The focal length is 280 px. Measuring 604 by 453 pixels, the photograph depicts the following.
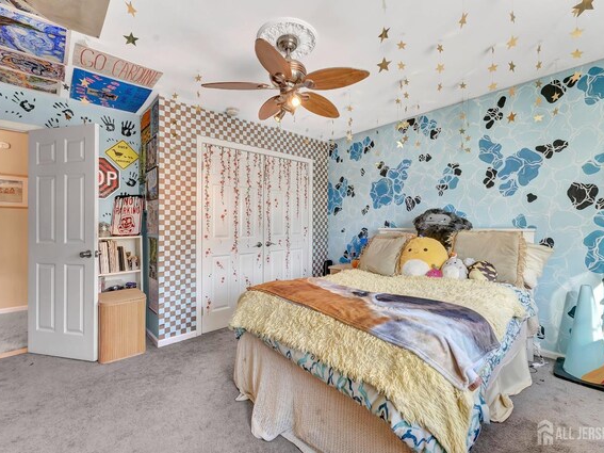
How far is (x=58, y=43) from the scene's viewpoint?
2090 mm

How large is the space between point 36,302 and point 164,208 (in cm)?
147

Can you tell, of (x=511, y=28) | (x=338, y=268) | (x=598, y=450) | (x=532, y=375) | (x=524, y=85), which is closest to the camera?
(x=598, y=450)

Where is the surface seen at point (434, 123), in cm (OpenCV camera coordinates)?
(155, -121, 324)

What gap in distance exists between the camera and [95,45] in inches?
82.4

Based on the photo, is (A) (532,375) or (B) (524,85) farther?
(B) (524,85)

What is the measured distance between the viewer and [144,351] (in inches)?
110

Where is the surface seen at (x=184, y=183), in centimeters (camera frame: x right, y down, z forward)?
(-127, -47, 309)

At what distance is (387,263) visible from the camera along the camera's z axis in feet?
9.19

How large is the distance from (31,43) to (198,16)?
1.36 m

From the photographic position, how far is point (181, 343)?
3.01 meters

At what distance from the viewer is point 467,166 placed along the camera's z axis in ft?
9.81

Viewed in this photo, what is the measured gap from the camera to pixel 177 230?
303 cm

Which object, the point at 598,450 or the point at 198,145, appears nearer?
the point at 598,450

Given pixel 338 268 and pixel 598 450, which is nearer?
pixel 598 450

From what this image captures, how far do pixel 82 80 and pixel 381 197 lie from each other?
3442 millimetres

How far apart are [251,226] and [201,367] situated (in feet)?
5.64

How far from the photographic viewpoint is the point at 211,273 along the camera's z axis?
3320 mm

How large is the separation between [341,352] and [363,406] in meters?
0.25

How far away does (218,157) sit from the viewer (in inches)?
133

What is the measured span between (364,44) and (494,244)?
1993 millimetres

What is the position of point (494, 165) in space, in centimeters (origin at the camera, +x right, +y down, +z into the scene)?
(197, -62, 280)

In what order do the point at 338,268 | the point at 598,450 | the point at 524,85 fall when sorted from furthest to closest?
the point at 338,268 > the point at 524,85 > the point at 598,450
